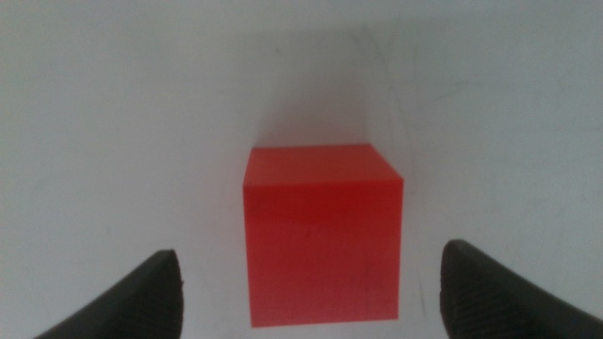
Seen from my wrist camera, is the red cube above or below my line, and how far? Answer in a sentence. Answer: For the arm to point straight at the red cube, its up/down shift in the gripper's own frame is 0.5cm up.
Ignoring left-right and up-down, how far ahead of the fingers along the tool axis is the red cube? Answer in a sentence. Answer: Ignoring sideways offset, the red cube is ahead of the fingertips along the approach axis by 1.2cm.
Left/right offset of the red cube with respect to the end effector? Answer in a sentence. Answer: Measured left/right from the fingertips, the red cube sits 0.1cm to the right.
